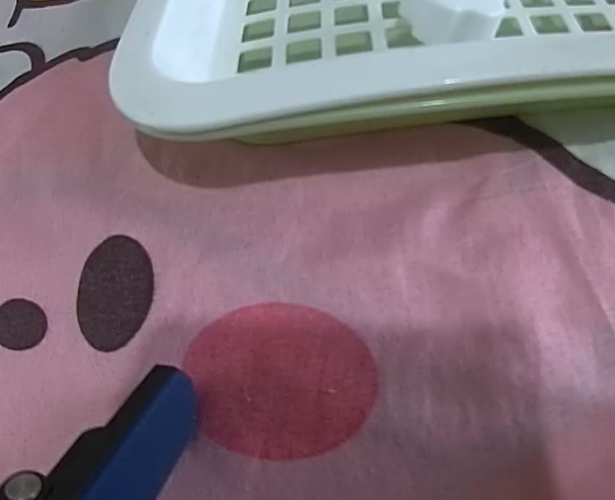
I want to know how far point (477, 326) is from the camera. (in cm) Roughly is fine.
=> 12 cm, roughly.
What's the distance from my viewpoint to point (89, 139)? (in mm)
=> That's 168 mm.
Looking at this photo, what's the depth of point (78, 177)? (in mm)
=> That's 160 mm.
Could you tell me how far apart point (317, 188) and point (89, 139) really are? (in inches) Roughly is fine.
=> Estimated: 3 in.
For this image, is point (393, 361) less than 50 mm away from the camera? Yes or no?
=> no
